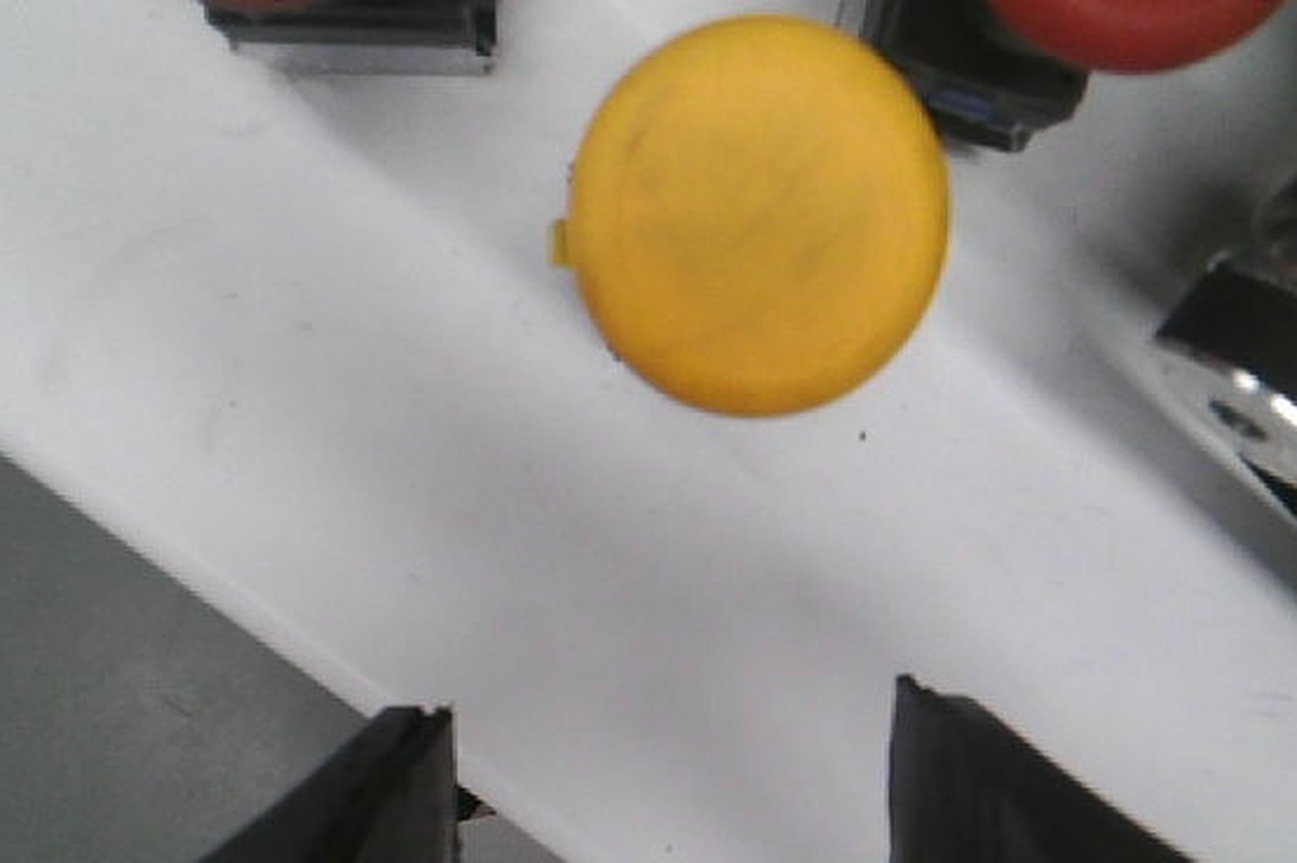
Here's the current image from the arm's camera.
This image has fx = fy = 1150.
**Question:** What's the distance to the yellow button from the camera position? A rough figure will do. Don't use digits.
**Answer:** four inches

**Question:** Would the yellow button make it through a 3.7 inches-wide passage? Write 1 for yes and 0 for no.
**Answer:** 1

